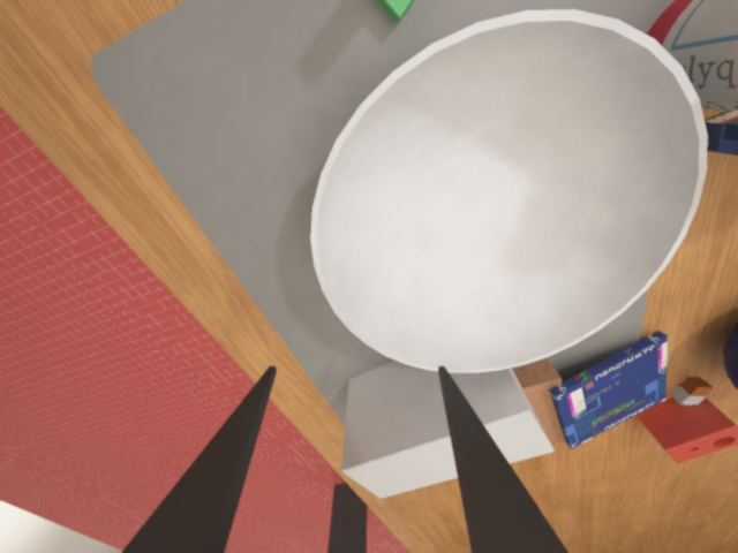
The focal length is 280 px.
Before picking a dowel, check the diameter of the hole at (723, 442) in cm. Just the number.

2

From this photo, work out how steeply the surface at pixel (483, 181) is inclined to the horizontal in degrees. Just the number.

0

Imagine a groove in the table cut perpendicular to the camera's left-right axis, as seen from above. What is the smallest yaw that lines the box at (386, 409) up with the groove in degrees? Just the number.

55

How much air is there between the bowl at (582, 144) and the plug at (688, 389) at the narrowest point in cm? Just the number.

23

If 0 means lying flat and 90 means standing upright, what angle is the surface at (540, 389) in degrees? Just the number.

1

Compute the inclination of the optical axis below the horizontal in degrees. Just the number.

58

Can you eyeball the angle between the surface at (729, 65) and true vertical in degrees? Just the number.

0

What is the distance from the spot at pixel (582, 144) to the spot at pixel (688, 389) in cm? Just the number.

31

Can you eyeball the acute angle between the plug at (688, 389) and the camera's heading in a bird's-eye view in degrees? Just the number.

2

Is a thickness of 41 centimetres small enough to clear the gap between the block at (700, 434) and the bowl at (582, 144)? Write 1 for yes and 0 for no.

0

